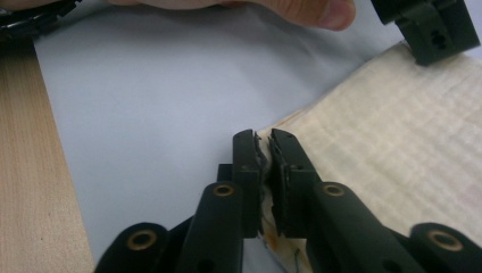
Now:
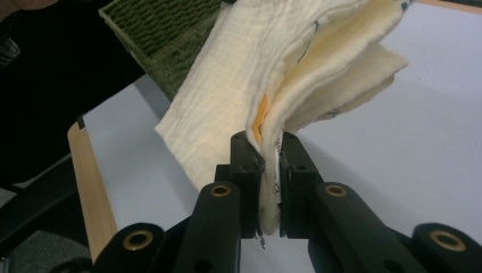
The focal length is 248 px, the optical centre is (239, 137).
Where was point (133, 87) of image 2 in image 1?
out of view
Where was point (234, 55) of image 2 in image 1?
out of view
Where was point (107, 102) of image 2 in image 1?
out of view
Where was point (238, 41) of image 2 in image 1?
out of view
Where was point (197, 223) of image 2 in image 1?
on the gripper
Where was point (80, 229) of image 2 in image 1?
out of view
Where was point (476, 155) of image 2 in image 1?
out of view
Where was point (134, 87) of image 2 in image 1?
out of view
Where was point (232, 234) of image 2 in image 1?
on the gripper
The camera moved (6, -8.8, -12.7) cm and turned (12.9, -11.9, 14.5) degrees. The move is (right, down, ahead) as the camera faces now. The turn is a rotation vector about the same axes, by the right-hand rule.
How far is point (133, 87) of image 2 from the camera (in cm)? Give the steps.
Same point in image 1: out of view, so can't triangulate
Depth ~ 43.8 cm
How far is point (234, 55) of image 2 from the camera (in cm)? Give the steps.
Same point in image 1: out of view, so can't triangulate
Depth ~ 16.4 cm
